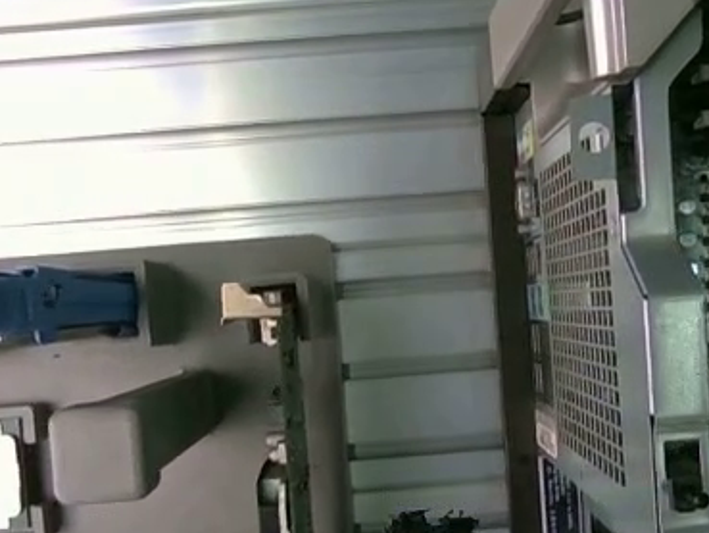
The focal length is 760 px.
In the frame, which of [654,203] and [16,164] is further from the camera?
[16,164]

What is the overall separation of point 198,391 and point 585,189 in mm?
193

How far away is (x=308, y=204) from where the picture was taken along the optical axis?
1.227ft

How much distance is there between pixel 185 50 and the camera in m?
0.380

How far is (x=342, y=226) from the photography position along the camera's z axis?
1.223 feet

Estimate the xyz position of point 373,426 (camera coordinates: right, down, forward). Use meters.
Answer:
(0.010, 0.079, 0.368)

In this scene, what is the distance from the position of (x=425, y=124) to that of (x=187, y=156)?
4.61 inches

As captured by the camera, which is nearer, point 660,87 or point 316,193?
point 660,87

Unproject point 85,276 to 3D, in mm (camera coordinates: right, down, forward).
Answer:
(-100, 4, 287)

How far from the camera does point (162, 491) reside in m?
0.364

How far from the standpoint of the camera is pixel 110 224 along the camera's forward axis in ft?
1.241

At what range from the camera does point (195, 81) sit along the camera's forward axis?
379mm

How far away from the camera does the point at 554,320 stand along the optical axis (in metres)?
0.307

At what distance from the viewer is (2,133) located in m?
0.383

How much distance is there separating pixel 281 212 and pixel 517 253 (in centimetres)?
11.5

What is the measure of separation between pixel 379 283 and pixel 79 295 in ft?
0.484

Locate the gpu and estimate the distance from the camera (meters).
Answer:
(287,445), 0.286 meters
